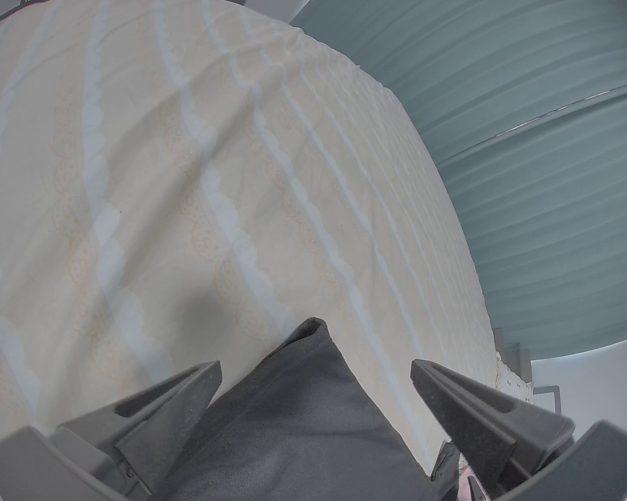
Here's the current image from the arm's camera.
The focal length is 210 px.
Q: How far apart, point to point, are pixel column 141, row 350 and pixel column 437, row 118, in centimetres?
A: I'd say 151 cm.
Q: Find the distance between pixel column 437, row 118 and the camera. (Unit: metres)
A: Around 1.01 m.
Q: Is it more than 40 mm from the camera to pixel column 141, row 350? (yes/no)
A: yes
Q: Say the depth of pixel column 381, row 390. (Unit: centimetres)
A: 18 cm.
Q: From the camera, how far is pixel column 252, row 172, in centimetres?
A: Maybe 16 cm.
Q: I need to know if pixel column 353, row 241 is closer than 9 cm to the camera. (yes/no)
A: no
